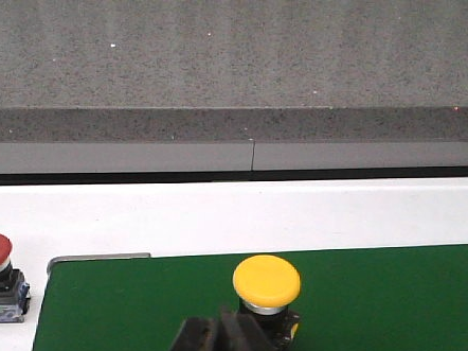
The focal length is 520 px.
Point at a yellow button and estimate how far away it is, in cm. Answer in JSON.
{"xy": [267, 281], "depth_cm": 29.6}
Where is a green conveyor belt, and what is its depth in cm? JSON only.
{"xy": [433, 334], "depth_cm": 35.8}
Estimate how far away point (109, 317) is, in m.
0.367
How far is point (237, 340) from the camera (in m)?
0.104
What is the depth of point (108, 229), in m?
0.536
